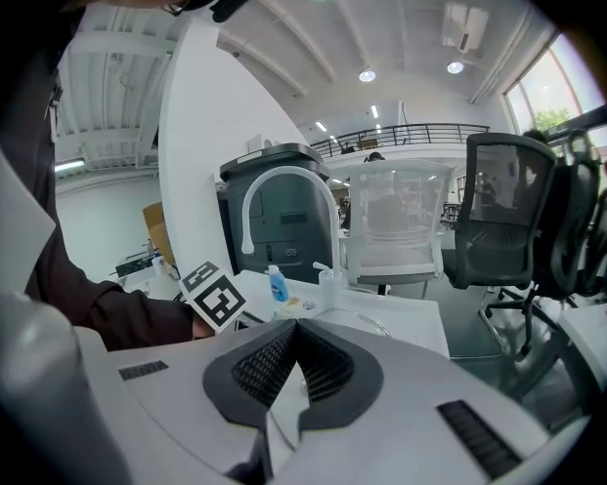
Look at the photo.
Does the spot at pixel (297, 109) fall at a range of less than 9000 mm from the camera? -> Yes
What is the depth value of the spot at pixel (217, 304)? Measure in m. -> 0.162 m
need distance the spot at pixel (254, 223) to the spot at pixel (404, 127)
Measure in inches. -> 255.1 in
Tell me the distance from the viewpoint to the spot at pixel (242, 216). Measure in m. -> 0.321 m
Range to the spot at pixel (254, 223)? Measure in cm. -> 70.8 cm
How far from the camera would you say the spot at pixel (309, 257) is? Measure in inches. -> 27.0 in
